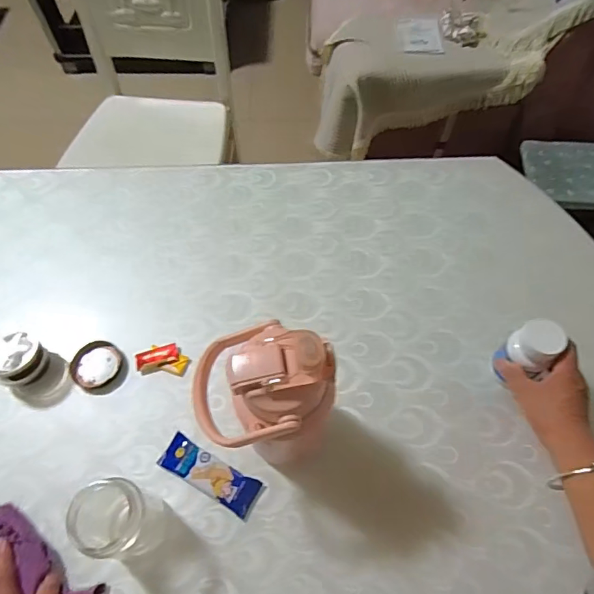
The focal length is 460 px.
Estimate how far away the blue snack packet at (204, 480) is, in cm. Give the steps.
Edge pixels: (168, 446), (255, 503)
Physical size ~ 12.2 cm
Apparent size = sqrt((255 - 168)**2 + (503 - 446)**2) = 104 px
Depth = focal length * physical size / apparent size = 460 * 12.2 / 104 = 54.0 cm
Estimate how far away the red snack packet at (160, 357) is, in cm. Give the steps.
Edge pixels: (135, 363), (180, 350)
Physical size ~ 6.2 cm
Apparent size = sqrt((180 - 135)**2 + (363 - 350)**2) = 47 px
Depth = focal length * physical size / apparent size = 460 * 6.2 / 47 = 60.7 cm
